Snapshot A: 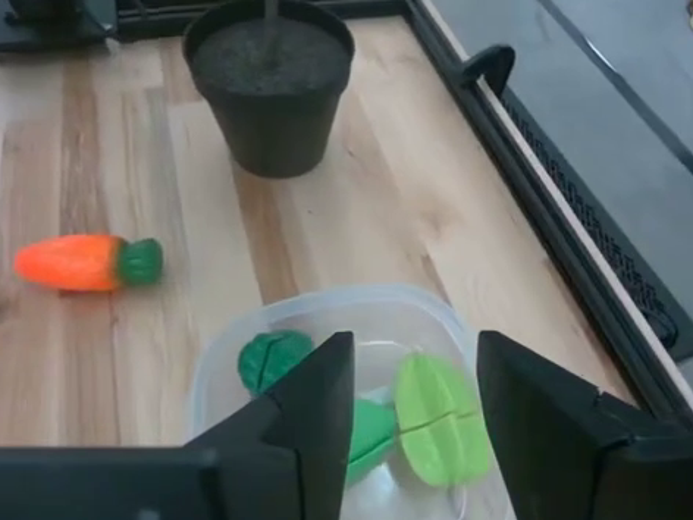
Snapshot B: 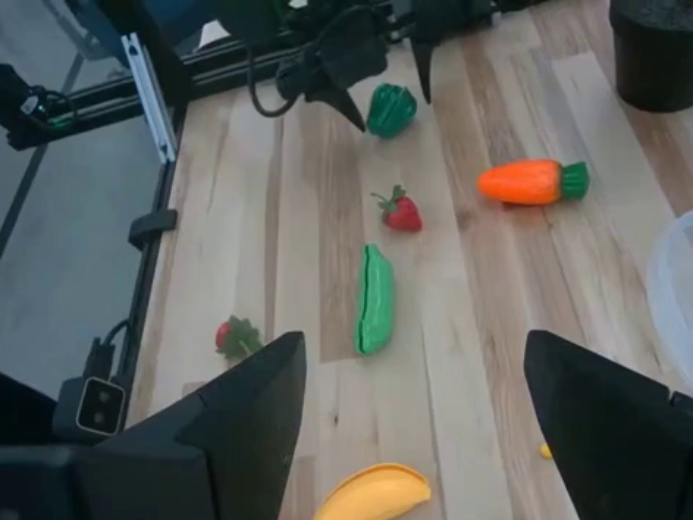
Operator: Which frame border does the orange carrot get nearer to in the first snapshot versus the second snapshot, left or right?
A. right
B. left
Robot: B.
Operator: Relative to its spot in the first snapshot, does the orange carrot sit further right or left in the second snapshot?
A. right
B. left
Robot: A.
